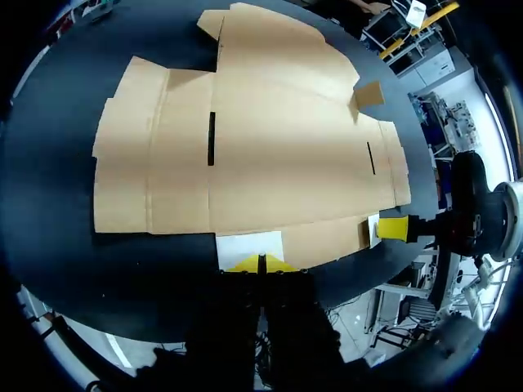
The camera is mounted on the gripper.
- From this vantage point, how far off is the box at [269, 155] (centimeters)?
- 13.3 centimeters
- Is the surface at [332, 107] further away from the camera than the surface at [235, 96]? Reply YES or NO.
- YES
- What's the difference between how far the surface at [309, 65] is and how far the surface at [316, 188] is from the camera (centimeters)?
- 3.6 centimeters
- Okay, the surface at [242, 101] versus the surface at [300, 116]: which one's closer to the camera?
- the surface at [242, 101]
- Please report the distance between the lens and the dark slit at [210, 138]. Use centimeters.
- 11.8 centimeters
- How far does the surface at [181, 55] lie from the point of view of this shot (centimeters)?
- 12.0 centimeters
- Work out how far the dark slit at [210, 138] is from the box at [269, 155]. Use centimeters.
- 4.7 centimeters
- Checking: how far is the surface at [316, 188] from the surface at [181, 55] (centimeters)?
- 18.8 centimeters
